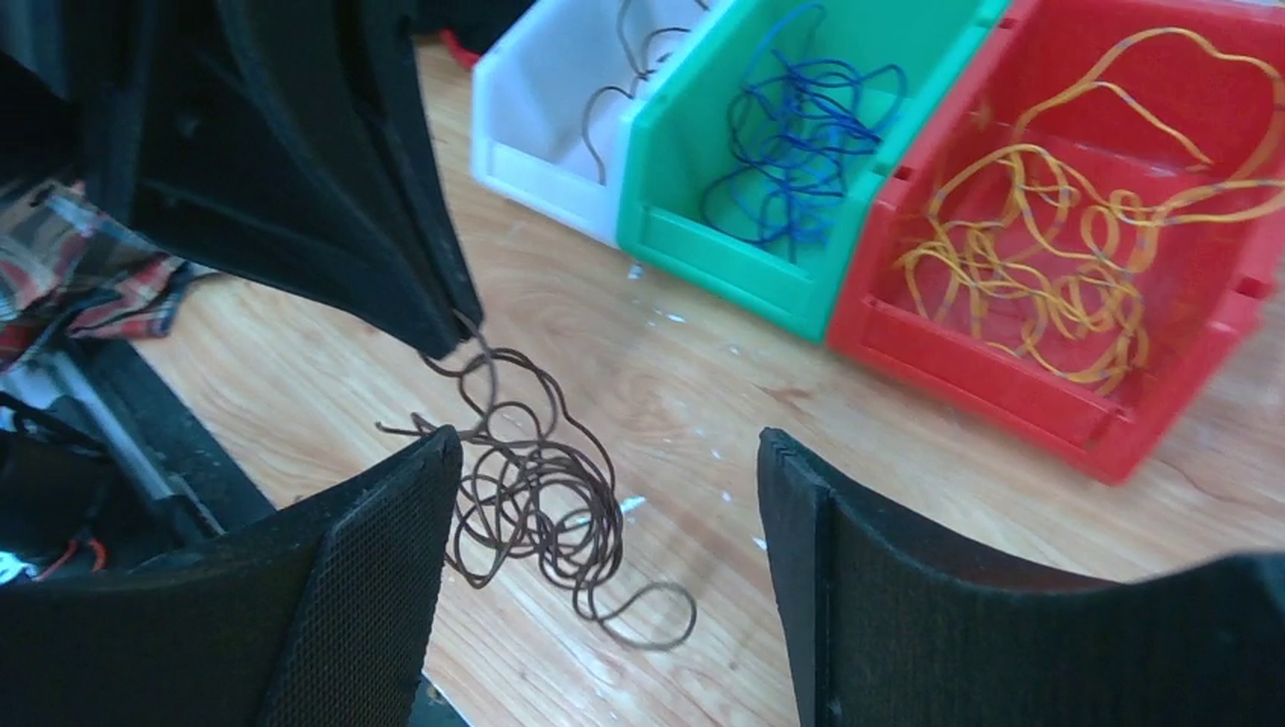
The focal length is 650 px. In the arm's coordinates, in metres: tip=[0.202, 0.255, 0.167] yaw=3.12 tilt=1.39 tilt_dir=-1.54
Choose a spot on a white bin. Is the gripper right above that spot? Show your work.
White bin: at (555, 59)
Going straight down, the gripper lands at: (725, 580)
Gap right in the picture ≈ -0.073 m
Gap up in the picture ≈ 0.298 m
Picture right, in the arm's axes = (cos(yaw), sin(yaw)) = (cos(3.12), sin(3.12)) = (-1.000, 0.022)
Picture up, in the arm's axes = (-sin(yaw), cos(yaw)) = (-0.022, -1.000)
Move = gap right · picture right + gap up · picture up = -0.073 · (-1.000, 0.022) + 0.298 · (-0.022, -1.000) = (0.066, -0.300) m
New position = tip + move = (0.202, 0.255) + (0.066, -0.300) = (0.268, -0.045) m
Length of the move = √(0.066² + (-0.300)²) = 0.307 m
Lined up (within 0.02 m)? 0.307 ≥ 0.02, so no
